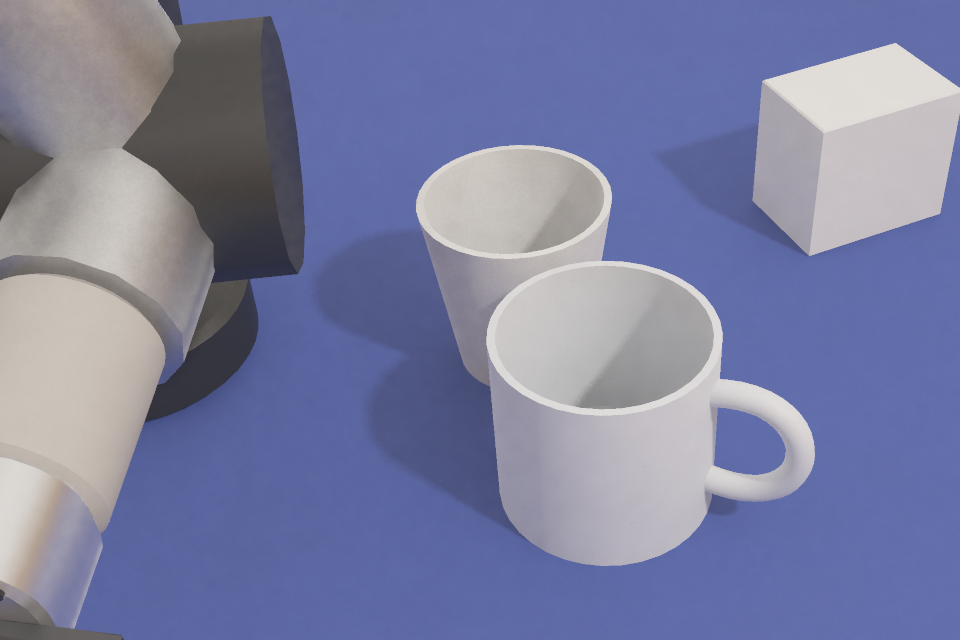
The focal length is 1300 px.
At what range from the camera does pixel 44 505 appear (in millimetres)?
320

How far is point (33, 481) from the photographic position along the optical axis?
320 millimetres

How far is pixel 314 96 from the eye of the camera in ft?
2.473

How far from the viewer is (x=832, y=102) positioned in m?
0.581

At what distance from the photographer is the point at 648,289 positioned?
1.608 ft

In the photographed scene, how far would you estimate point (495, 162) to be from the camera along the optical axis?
0.552m

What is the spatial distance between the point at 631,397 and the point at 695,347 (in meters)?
0.053

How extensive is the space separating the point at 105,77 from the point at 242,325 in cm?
20.9

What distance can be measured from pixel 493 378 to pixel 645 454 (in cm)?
5.9

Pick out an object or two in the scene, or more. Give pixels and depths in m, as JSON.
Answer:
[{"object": "cup", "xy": [507, 220], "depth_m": 0.567}]

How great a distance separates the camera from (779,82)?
0.598 metres

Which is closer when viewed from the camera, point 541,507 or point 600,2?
point 541,507

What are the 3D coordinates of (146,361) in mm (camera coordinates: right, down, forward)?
(-94, 12, 365)

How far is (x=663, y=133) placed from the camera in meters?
0.698

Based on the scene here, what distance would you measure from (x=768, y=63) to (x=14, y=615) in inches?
21.97

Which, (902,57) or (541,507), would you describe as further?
(902,57)

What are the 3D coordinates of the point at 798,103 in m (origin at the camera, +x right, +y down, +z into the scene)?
(0.143, -0.097, 0.583)

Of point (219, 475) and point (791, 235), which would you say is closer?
point (219, 475)
